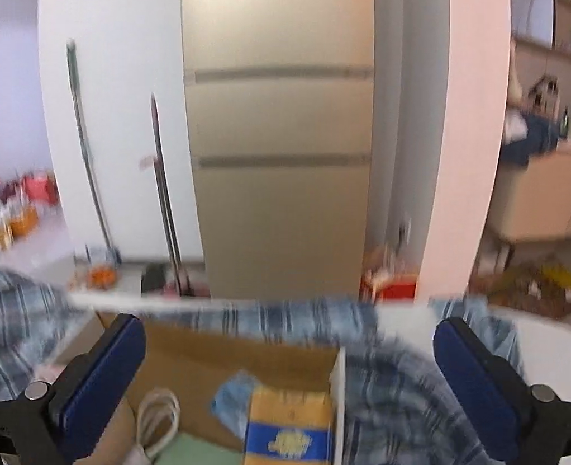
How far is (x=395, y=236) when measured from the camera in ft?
4.958

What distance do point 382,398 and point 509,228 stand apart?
119.7 centimetres

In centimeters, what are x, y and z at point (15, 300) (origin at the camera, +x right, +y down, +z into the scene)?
(-34.4, 9.1, 33.2)

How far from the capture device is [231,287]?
116.6 centimetres

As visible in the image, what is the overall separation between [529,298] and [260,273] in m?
1.384

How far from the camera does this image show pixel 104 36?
1.193 meters

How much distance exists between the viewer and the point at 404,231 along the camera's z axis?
1.392 metres

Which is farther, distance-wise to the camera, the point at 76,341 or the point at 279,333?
the point at 279,333

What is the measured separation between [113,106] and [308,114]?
3.260 feet

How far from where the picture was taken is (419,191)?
4.011 feet

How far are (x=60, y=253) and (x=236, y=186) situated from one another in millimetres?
1582

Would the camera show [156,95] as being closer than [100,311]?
No

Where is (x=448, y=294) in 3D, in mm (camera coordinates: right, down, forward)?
(675, 262, 1295)

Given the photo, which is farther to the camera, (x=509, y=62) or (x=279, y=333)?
(x=509, y=62)

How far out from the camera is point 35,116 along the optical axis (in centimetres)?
249.8

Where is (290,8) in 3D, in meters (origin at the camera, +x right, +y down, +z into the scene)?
(0.013, -0.580, 0.756)

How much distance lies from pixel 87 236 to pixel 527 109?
2156mm

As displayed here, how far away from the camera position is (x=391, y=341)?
0.326m

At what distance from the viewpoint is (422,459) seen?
0.205 meters

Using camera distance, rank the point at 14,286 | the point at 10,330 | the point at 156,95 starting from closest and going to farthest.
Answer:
1. the point at 10,330
2. the point at 14,286
3. the point at 156,95

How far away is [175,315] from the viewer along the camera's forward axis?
36.5 cm

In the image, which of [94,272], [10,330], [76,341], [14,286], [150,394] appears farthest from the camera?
[94,272]

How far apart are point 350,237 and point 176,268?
720 mm
